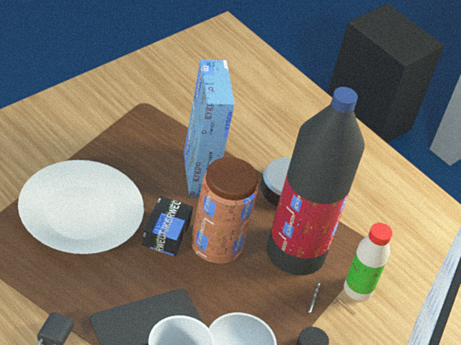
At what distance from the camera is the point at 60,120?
64.83 inches

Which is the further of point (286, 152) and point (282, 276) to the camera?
point (286, 152)

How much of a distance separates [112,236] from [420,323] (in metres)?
0.486

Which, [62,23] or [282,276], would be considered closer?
[282,276]

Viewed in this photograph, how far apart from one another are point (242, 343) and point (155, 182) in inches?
12.09

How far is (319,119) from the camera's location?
4.387 feet

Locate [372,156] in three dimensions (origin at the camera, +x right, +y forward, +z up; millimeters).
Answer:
(228, 1700, 26)

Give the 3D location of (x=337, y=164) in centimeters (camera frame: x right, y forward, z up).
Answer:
(13.6, 134.0, 1.0)

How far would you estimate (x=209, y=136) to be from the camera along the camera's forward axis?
148.4 cm

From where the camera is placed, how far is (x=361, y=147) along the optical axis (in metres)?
1.357

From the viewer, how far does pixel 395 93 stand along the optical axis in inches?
112.14

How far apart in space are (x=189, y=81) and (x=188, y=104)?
57 mm

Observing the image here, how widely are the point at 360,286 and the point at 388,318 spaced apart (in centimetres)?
6.3

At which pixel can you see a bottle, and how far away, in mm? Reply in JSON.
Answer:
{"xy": [316, 186], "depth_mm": 1372}

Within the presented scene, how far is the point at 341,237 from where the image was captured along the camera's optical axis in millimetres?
1568

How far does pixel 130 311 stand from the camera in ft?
4.617

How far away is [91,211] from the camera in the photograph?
1.521m

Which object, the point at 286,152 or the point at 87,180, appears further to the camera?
the point at 286,152

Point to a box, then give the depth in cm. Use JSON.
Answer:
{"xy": [207, 121], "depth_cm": 146.2}
